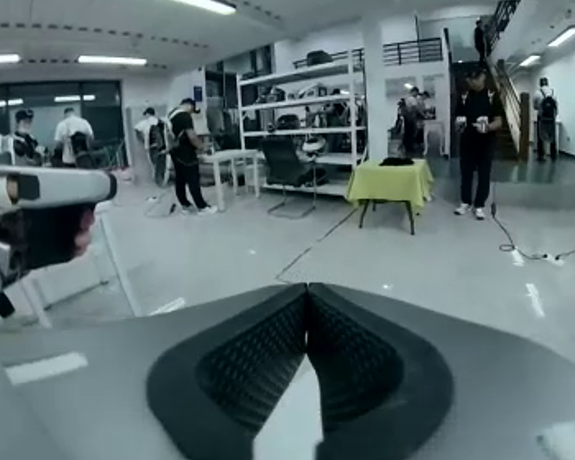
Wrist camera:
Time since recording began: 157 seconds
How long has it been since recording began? It has been 157 seconds since recording began.
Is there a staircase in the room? Yes, there is a staircase toward the right side of the room.
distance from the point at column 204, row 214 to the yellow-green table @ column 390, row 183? Around 10.4 ft
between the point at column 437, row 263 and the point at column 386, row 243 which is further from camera The point at column 386, row 243
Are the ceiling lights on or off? Switched on
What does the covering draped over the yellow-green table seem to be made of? It seems to be made of fabric.
